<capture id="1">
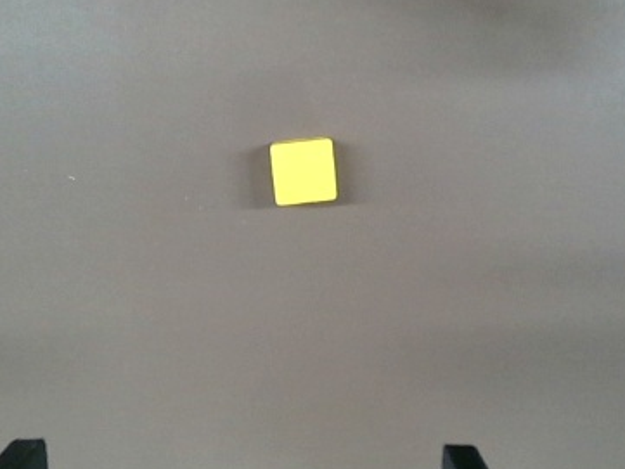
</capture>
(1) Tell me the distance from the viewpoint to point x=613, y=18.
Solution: It's about 566 mm away.
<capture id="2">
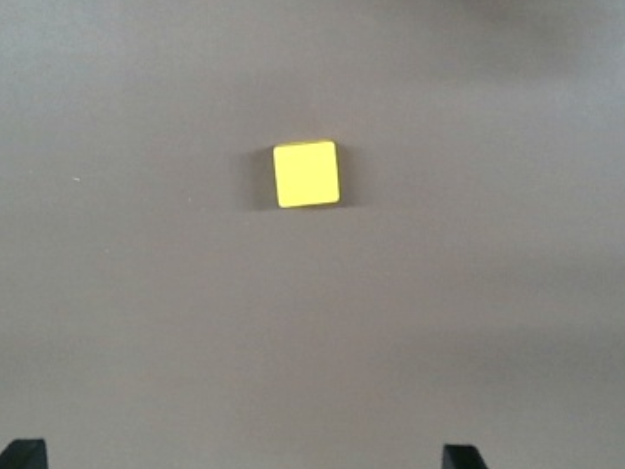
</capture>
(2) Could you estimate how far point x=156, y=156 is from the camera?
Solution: The camera is 583 mm from point x=156, y=156.
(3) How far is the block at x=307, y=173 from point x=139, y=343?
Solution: 229 mm
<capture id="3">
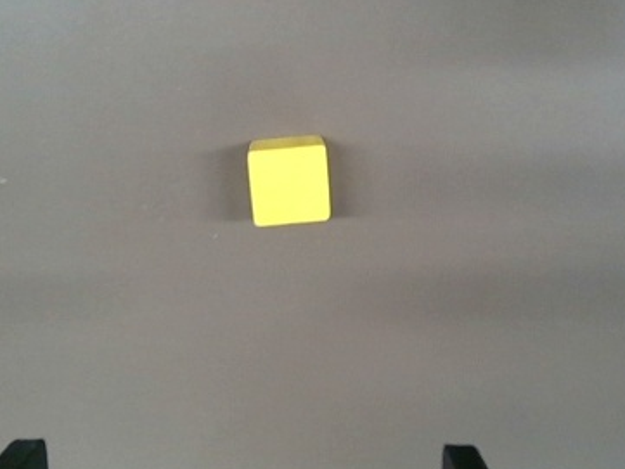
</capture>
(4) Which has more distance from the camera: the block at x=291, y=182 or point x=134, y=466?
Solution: The more distant is point x=134, y=466.
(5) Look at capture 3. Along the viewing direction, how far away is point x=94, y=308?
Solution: Around 496 mm.
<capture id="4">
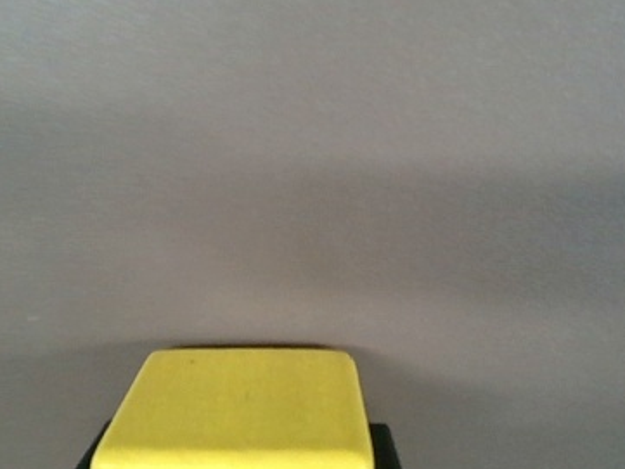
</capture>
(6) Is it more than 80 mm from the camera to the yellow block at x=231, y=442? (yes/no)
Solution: yes
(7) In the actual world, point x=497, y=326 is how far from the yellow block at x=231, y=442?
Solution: It's about 77 mm.
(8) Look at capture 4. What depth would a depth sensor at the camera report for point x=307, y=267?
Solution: 164 mm.
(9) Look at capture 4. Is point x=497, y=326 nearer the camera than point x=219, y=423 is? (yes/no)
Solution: no
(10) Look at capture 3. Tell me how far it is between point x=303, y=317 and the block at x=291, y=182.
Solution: Approximately 126 mm.
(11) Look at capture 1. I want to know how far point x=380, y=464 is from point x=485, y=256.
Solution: About 222 mm.
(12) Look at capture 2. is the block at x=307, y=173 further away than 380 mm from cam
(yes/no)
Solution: yes
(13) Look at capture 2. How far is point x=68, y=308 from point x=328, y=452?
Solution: ~278 mm
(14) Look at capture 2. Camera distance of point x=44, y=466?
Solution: 166 mm from the camera.
